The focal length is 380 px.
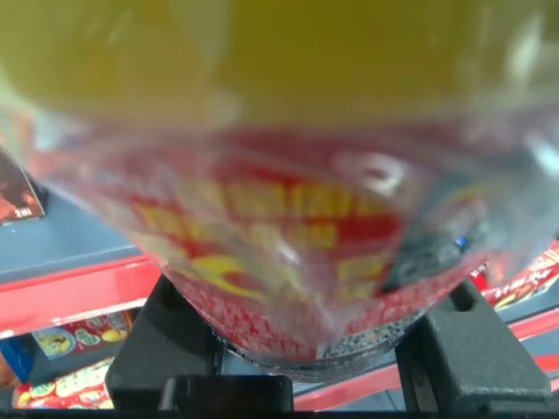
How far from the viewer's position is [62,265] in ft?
0.92

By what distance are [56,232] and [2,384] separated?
1.378ft

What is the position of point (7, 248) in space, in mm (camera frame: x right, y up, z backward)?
(-206, -29, -286)

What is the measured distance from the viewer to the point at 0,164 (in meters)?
0.27

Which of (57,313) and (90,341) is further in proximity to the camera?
(90,341)

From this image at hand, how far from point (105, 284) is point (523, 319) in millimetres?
775

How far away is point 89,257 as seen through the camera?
28.7cm

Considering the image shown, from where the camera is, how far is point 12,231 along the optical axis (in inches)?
11.73

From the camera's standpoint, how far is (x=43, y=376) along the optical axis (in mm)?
571

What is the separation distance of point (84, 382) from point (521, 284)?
2.409ft

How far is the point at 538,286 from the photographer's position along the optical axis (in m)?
0.75

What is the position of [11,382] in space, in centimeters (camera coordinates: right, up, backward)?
(-39.6, -25.6, -55.5)

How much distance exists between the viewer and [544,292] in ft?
2.61

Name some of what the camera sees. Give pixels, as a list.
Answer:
- red-and-yellow pack (283,221)

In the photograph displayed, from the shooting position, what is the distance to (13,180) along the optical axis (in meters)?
0.28

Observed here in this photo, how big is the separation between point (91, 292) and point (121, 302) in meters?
0.02

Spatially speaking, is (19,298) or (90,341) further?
(90,341)
